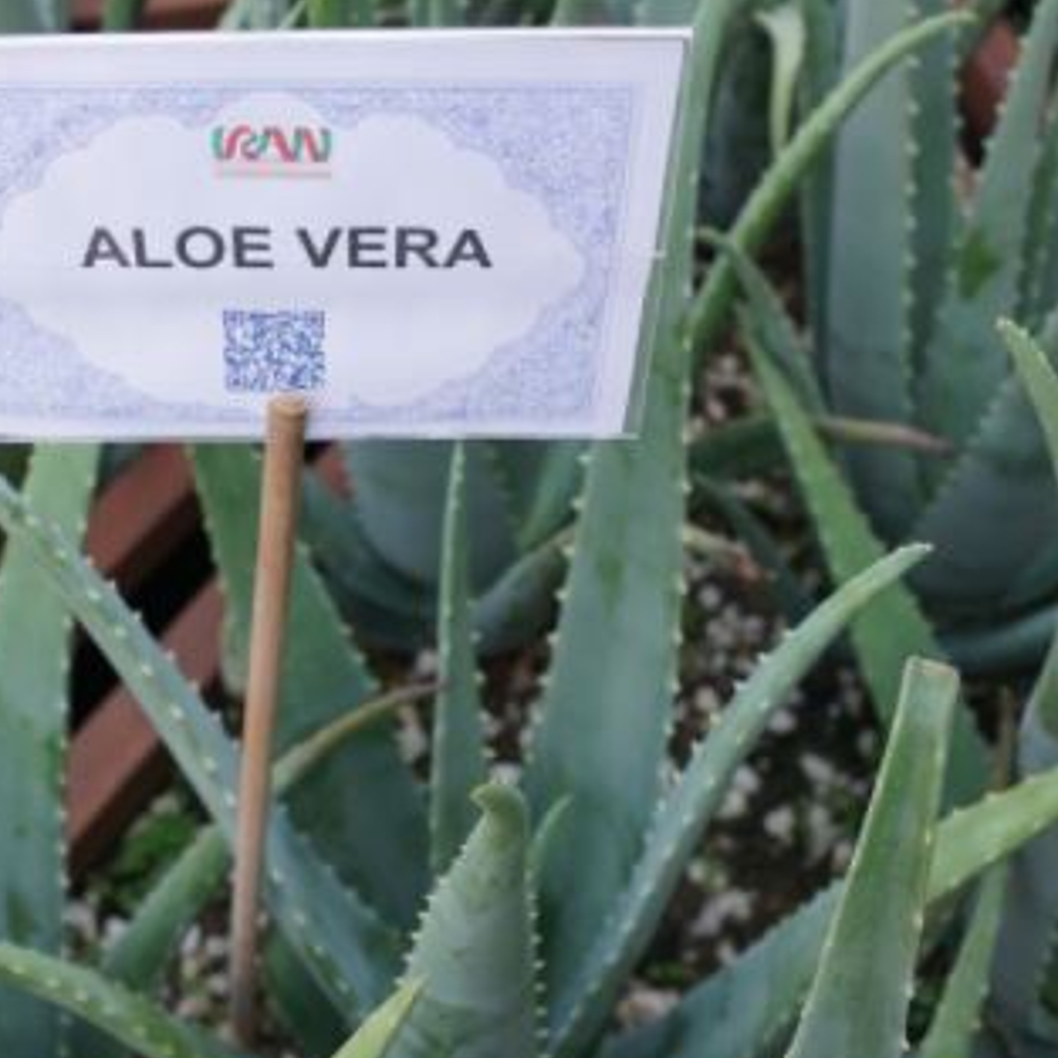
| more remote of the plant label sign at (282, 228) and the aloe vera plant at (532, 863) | aloe vera plant |
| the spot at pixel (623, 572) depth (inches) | 39 |
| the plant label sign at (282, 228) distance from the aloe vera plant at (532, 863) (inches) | 10 |
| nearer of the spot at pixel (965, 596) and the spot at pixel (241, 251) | spot at pixel (241, 251) |
